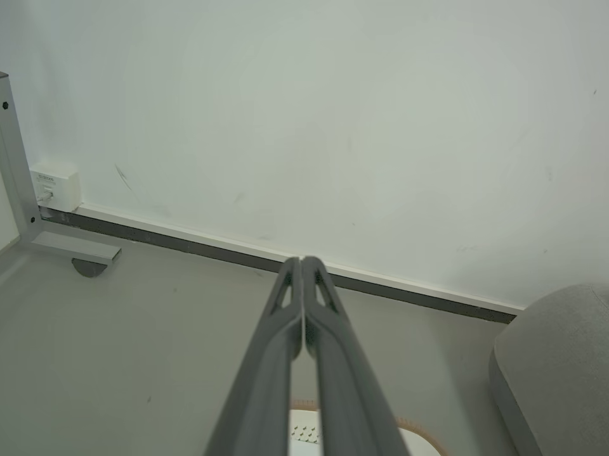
Looking at the surface at (391, 273) and the surface at (531, 307), the camera sits closer to the surface at (531, 307).
Looking at the surface at (136, 129) and the surface at (112, 385), the camera sits closer to the surface at (112, 385).
distance from the surface at (42, 308) to the surface at (136, 129) is roughly 397 millimeters
From the viewpoint of this photo, the surface at (42, 308) is 552 millimeters away.
By my estimate, the surface at (137, 51) is 547 millimeters from the camera.
By my estimate, the surface at (106, 24) is 525 millimeters from the camera.
distance from the surface at (137, 51) to the surface at (531, 307) is roughly 885 millimeters
